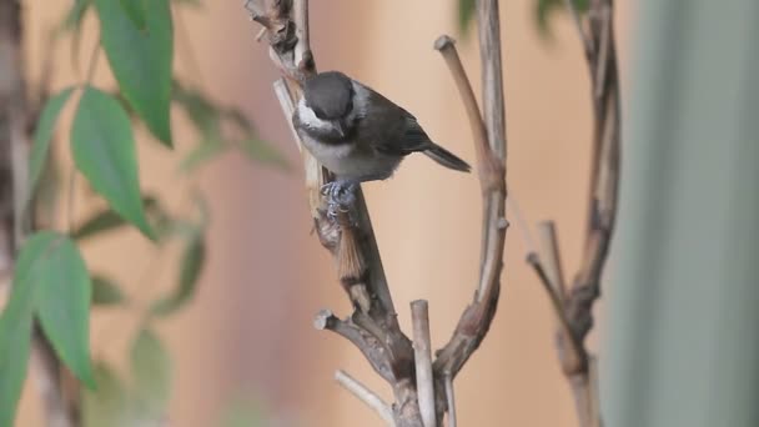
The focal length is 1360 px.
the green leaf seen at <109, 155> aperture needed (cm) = 2.6
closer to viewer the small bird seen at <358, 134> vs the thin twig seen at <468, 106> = thin twig
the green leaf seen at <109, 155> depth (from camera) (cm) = 57.9
